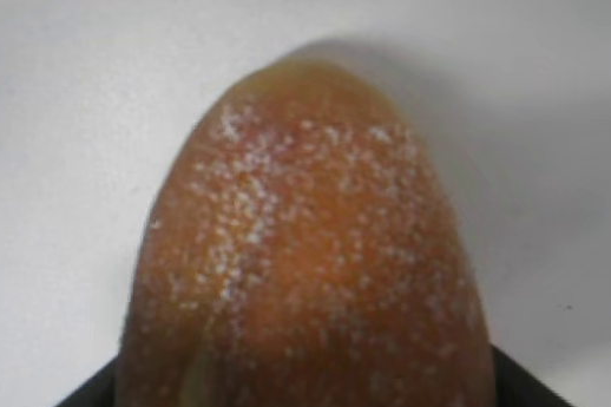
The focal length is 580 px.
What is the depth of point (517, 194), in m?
0.130
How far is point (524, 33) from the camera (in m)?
0.119
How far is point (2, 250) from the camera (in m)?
0.138
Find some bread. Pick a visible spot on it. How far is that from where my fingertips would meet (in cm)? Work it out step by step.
Where the fingertips would meet: pixel (304, 382), depth ~ 12.1 cm
Bread: pixel (307, 296), depth ~ 8.0 cm
Ahead = object depth - fingertip depth = 8.0 - 12.1 = -4.1 cm
Right of the fingertips ~ 0.1 cm
Down from the fingertips ~ -2.1 cm
Straight-line distance = sqrt(ahead**2 + right**2 + down**2) = sqrt((-4.1)**2 + 0.1**2 + (-2.1)**2) = 4.6 cm
